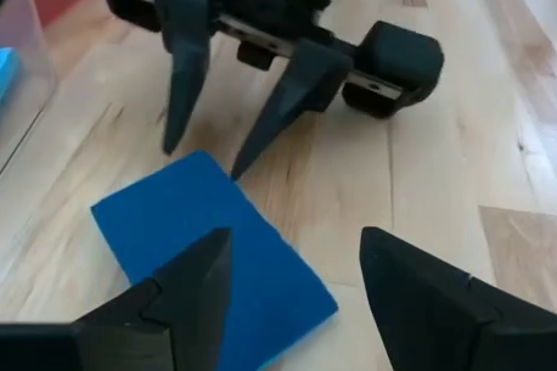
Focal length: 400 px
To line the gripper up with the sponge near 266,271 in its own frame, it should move 0.9 centimeters left and 3.5 centimeters down.
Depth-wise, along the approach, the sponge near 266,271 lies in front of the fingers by 4.2 centimeters.
